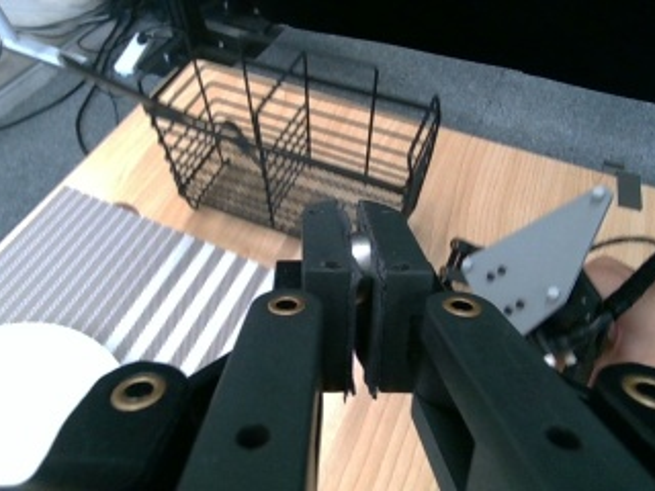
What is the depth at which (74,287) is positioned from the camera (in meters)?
0.381

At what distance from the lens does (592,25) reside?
3.516 feet

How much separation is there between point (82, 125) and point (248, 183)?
1234 millimetres

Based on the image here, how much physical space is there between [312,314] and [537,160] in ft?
1.480

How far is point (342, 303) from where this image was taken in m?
0.087

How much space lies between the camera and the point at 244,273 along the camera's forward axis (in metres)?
0.387

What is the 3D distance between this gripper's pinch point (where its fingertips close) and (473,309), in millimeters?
39

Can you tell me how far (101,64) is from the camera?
5.062 feet

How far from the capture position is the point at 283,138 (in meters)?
0.470

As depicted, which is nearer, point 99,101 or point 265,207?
point 265,207

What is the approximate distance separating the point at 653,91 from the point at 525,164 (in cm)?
98.2

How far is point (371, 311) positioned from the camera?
9.3 centimetres

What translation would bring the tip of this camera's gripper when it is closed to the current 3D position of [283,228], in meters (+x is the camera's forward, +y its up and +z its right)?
(0.285, 0.022, -0.048)

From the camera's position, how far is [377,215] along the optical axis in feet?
0.367

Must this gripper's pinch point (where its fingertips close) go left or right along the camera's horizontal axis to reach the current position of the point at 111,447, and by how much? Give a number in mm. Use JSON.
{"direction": "left", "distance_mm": 32}

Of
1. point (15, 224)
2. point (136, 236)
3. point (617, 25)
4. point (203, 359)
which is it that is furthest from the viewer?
point (15, 224)

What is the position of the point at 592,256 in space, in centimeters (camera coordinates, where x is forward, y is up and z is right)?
(39.2, -1.0, 23.2)

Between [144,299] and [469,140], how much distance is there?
0.360 metres

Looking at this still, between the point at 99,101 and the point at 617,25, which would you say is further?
the point at 99,101

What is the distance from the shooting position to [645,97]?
1164 mm

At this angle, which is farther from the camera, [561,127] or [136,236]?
[561,127]

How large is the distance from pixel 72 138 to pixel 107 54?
0.406 meters

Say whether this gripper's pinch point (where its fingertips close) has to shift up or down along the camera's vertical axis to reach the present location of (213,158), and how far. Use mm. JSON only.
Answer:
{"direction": "up", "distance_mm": 97}

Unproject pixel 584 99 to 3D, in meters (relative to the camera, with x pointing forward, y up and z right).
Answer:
(1.448, 0.476, 0.834)

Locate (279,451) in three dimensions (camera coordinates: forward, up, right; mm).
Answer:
(48, -22, -5)

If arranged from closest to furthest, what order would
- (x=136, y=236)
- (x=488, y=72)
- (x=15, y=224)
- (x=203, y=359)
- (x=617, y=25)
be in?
(x=203, y=359), (x=136, y=236), (x=617, y=25), (x=15, y=224), (x=488, y=72)

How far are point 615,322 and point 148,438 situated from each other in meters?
0.297
